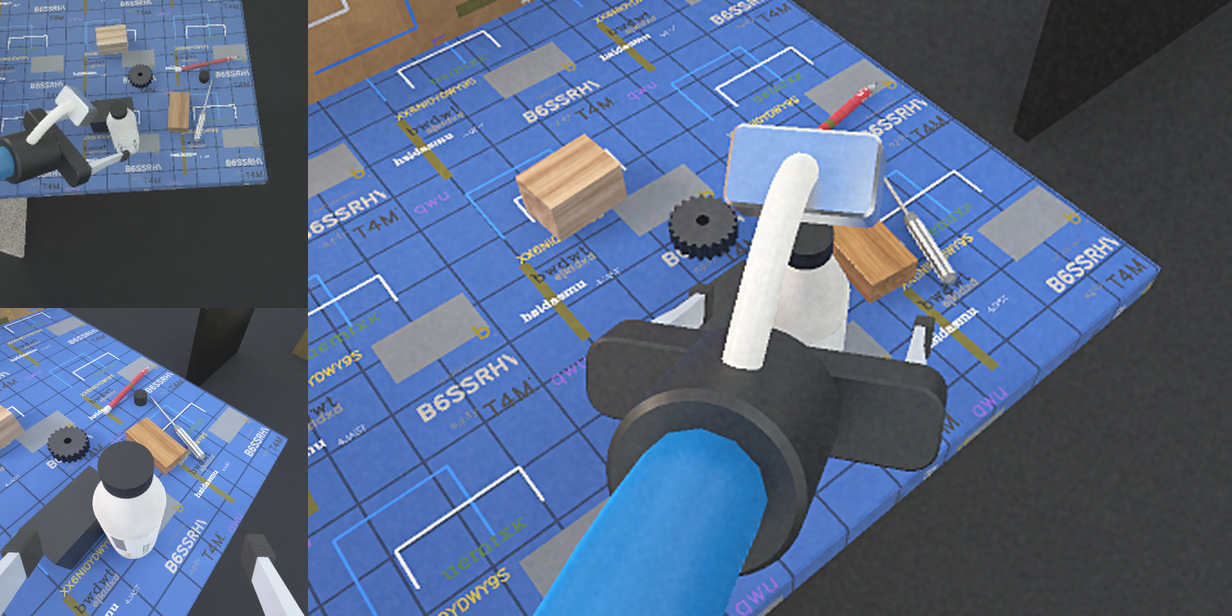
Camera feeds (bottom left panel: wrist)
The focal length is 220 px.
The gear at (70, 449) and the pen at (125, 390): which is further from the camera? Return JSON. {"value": "pen"}
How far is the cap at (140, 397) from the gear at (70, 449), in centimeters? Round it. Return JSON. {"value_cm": 14}
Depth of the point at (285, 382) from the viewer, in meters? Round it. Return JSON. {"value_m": 1.88}
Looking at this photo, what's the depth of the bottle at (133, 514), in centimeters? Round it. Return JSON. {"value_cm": 13}
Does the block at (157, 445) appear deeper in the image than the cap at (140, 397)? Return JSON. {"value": false}
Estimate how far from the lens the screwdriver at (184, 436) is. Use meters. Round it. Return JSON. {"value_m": 0.32}
